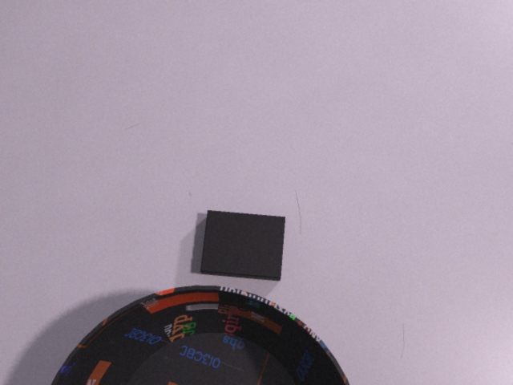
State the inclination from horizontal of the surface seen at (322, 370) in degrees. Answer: 78 degrees.
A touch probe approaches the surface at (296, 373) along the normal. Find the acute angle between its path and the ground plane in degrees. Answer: 33 degrees.
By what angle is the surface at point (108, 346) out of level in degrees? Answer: 77 degrees.
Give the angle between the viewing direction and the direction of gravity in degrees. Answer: 16 degrees.
